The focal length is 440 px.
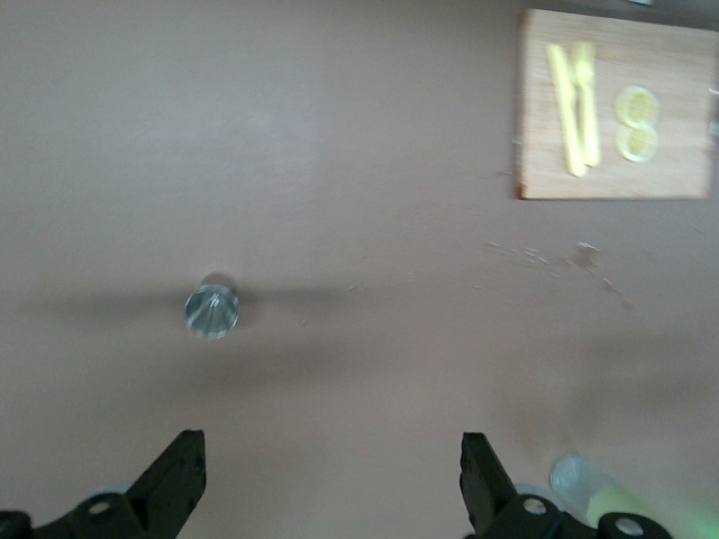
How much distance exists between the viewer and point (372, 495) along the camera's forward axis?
609 mm

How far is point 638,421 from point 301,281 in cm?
61.7

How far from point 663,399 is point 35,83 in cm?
97.8

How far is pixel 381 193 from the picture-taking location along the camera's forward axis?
54.7cm

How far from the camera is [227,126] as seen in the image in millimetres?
489

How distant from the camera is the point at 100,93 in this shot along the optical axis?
17.78 inches

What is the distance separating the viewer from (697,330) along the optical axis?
2.389 feet

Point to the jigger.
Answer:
(211, 311)

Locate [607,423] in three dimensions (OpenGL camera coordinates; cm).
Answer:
(39.9, -24.5, -70.6)

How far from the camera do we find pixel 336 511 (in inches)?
23.53

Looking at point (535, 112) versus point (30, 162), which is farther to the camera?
point (535, 112)

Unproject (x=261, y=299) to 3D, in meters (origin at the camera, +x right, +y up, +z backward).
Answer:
(-0.123, -0.030, -0.527)

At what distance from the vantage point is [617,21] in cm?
57.6

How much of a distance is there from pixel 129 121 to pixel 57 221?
13.1 centimetres

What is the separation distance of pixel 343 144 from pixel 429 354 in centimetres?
30.0

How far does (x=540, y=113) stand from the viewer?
0.569 metres

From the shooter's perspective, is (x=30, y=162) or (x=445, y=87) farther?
(x=445, y=87)

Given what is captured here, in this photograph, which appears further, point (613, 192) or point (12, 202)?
point (613, 192)
